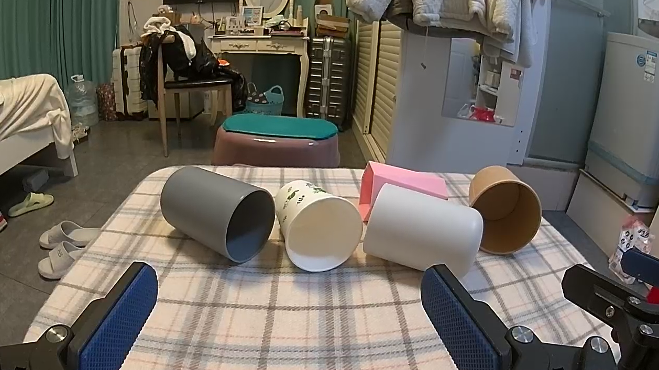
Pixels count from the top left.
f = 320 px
The straight-line distance between the bench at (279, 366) and the grey cup at (217, 213) is 13.5 centimeters.
Lengthwise, the grey cup at (217, 213) comes in at around 11.7 centimeters.
The actual distance between the white paper cup at (319, 225) and the brown paper cup at (505, 209) is close to 25.6 centimeters.
The grey cup at (217, 213) is at a depth of 26.7 centimeters.
Looking at the plain white cup at (424, 234) and the bench, what sits nearer the lens is the bench.
